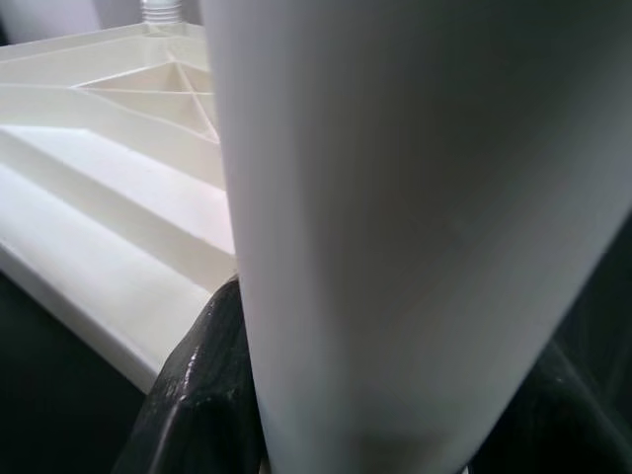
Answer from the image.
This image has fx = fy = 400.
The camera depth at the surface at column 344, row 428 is 6 cm.
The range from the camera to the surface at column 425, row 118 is 4 cm.
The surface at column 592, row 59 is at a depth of 4 cm.
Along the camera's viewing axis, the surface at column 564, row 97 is 4 cm out.
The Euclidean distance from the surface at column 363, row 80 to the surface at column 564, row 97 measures 2 cm.
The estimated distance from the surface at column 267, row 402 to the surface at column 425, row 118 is 5 cm.
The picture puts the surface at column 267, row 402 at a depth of 6 cm.
